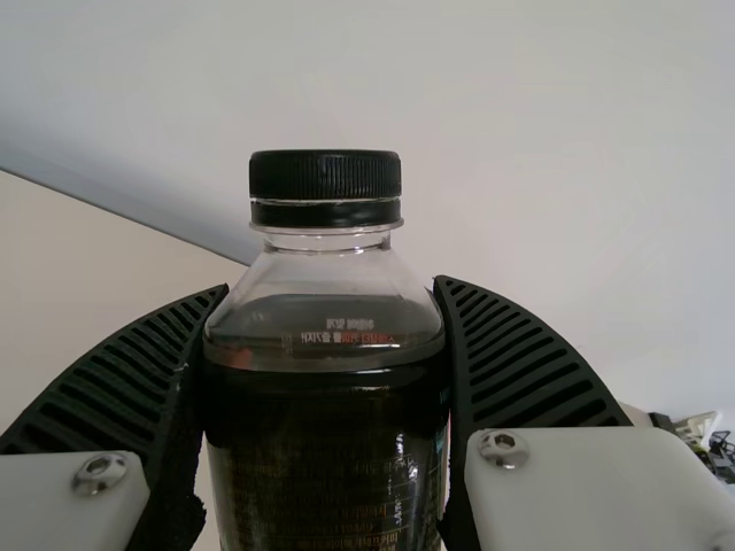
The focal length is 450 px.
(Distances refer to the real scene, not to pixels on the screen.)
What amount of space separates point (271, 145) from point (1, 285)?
30.5 centimetres

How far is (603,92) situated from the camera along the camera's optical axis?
0.484 meters

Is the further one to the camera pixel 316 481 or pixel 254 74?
pixel 254 74

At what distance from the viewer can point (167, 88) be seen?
462 millimetres

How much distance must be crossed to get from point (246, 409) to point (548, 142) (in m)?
0.543

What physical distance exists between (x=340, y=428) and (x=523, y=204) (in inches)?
23.34

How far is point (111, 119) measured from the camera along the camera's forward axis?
1.596 feet

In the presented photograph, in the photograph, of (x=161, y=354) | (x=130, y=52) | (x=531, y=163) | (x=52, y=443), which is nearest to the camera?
(x=52, y=443)

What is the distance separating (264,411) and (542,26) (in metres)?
0.474

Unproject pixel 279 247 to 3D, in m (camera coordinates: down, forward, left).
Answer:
(-0.005, 0.104, 0.020)

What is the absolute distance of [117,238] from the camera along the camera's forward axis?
0.499 meters

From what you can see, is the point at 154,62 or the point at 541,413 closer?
the point at 541,413

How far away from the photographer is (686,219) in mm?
613

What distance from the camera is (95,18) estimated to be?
1.300 feet

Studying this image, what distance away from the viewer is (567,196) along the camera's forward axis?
602mm

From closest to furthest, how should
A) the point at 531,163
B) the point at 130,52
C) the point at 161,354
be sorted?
the point at 161,354 → the point at 130,52 → the point at 531,163

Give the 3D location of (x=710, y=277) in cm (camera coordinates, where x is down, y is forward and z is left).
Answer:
(1.4, 72.8, -56.3)

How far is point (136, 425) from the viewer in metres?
0.077

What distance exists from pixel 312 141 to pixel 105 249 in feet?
0.862

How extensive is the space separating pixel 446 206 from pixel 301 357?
573 millimetres

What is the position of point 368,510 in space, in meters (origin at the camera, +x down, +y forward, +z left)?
(0.048, 0.089, 0.000)

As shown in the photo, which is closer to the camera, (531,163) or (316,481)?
(316,481)

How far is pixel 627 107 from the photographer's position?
496mm
